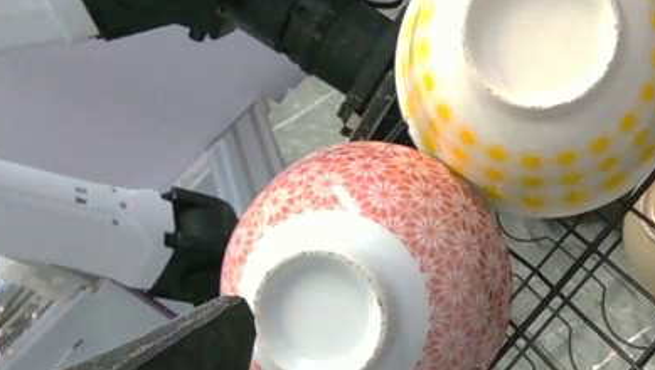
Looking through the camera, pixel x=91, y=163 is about 91 cm away.
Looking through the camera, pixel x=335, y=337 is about 25 cm away.
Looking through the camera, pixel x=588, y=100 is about 23 cm away.
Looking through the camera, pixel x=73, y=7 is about 44 cm away.
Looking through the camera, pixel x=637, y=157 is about 25 cm away.
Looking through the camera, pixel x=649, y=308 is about 45 cm away.
